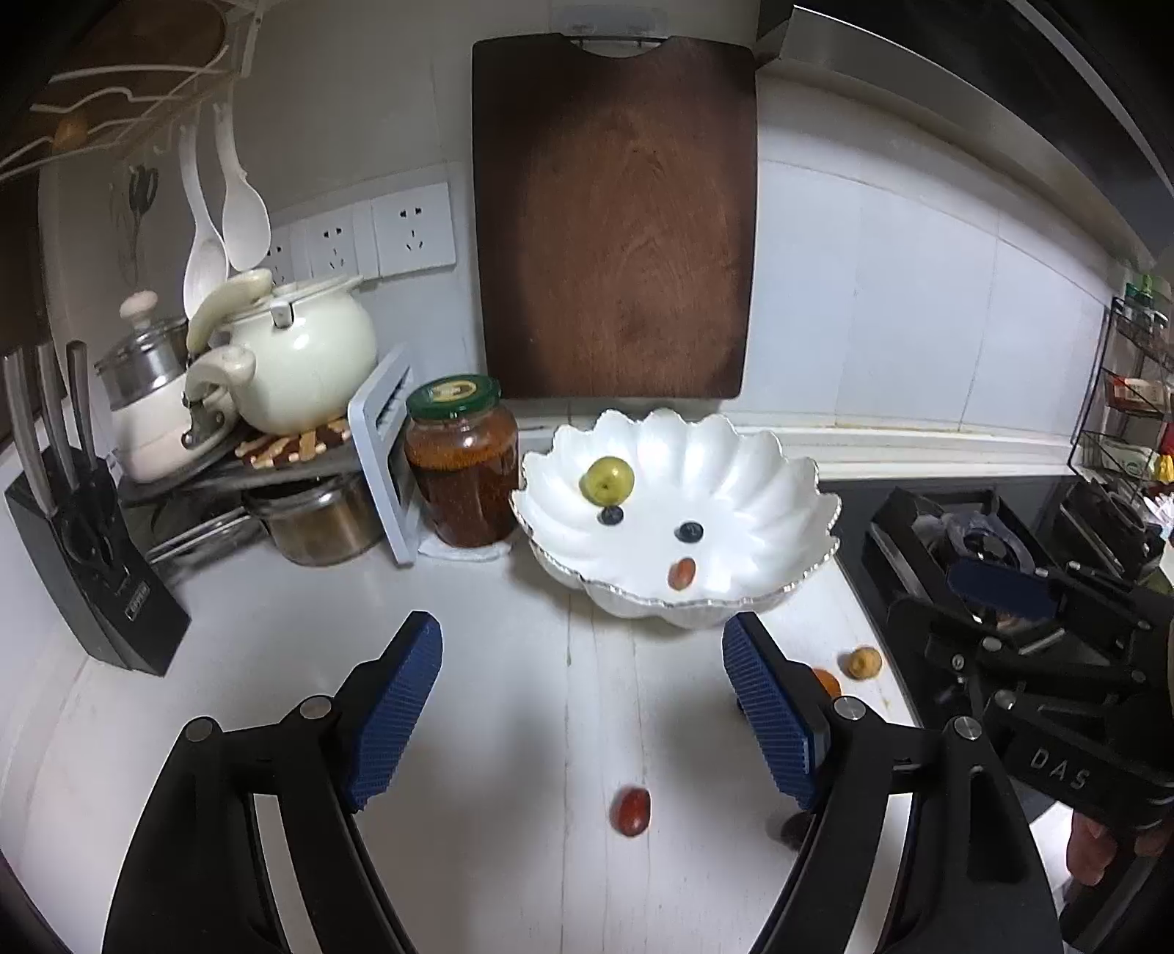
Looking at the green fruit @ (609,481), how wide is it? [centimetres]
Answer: 4.8 cm
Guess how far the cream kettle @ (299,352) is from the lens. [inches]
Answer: 12.1 in
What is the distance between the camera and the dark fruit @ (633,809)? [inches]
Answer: 8.3 in
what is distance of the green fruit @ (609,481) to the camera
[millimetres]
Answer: 432 mm
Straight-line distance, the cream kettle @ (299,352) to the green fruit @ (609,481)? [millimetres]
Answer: 307 mm
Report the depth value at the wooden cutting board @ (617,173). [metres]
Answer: 0.330 m
